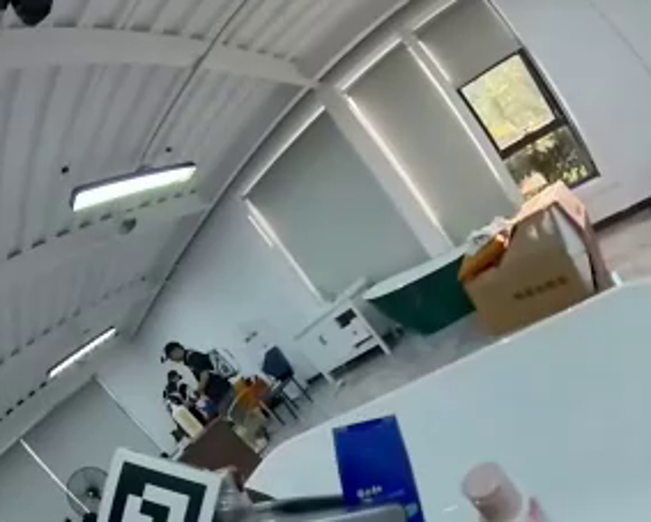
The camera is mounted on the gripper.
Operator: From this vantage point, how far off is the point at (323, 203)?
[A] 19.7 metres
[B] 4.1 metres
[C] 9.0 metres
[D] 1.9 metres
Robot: B
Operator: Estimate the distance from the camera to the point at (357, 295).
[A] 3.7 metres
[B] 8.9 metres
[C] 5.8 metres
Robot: A
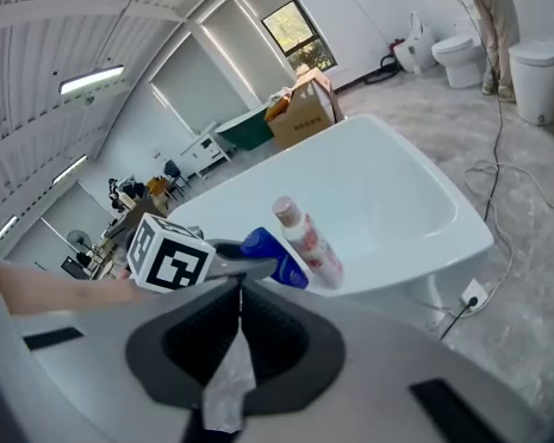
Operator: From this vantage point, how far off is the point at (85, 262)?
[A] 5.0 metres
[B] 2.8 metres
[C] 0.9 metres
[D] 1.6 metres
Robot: B
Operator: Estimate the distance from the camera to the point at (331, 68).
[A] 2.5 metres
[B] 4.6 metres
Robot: A
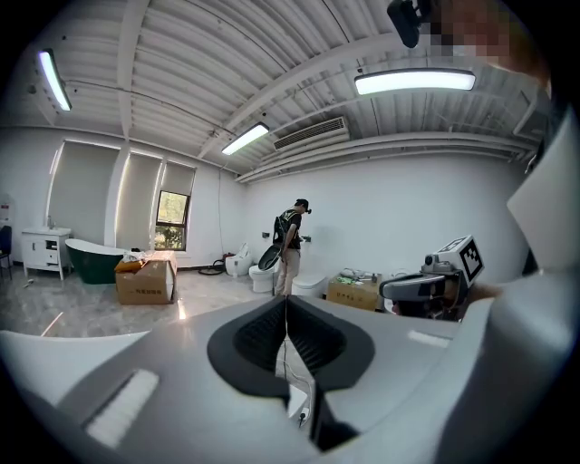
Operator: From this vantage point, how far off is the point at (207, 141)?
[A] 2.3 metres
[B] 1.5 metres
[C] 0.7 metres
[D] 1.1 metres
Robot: A
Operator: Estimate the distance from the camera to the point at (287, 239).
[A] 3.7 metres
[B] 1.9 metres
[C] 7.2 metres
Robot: B
